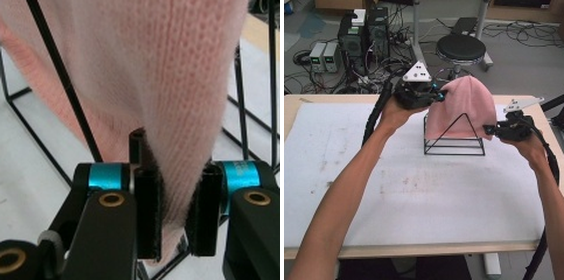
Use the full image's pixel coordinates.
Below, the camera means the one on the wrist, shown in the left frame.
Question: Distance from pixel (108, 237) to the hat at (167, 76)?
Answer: 3.8 centimetres

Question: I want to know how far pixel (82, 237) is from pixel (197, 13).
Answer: 5.1 centimetres

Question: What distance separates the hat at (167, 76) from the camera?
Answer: 7.0 centimetres

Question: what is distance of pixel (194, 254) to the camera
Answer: 9.2 centimetres

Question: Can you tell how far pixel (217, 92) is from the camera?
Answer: 7.1 centimetres

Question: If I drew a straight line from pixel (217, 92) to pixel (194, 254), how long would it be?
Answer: 5.0 centimetres

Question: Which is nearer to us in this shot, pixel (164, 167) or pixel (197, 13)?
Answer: Pixel (197, 13)

